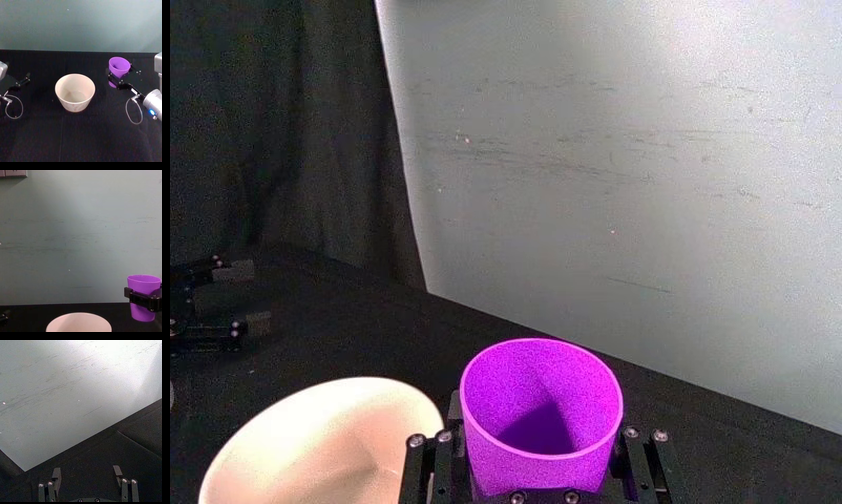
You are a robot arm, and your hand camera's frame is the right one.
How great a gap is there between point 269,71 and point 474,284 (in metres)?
0.595

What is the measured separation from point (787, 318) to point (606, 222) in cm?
31.2

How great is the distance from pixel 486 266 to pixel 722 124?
536 mm

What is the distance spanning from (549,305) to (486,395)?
2.351 ft

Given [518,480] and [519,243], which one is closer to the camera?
[518,480]

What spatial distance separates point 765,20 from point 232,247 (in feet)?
3.164

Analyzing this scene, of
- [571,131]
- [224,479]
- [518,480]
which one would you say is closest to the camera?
[518,480]

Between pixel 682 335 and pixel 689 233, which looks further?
pixel 682 335

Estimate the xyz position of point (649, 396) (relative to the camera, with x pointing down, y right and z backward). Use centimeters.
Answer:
(13.8, 13.9, -39.5)

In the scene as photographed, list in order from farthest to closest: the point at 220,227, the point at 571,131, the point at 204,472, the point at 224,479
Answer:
1. the point at 220,227
2. the point at 571,131
3. the point at 204,472
4. the point at 224,479

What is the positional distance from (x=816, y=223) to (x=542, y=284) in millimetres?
470

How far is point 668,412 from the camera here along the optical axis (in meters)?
0.375

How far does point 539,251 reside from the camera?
834 mm

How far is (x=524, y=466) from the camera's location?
0.374ft

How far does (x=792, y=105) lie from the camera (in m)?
0.534

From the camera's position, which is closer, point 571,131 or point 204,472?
point 204,472

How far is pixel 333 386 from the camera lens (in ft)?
0.989

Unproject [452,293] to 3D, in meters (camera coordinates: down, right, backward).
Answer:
(0.101, -0.129, -1.023)

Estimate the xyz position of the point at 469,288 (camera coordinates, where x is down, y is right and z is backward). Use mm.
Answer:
(84, -84, -982)

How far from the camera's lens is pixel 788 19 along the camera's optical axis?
20.11 inches

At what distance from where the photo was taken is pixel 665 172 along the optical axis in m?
0.650

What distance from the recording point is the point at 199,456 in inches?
13.71

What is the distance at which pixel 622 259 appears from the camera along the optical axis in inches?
29.01
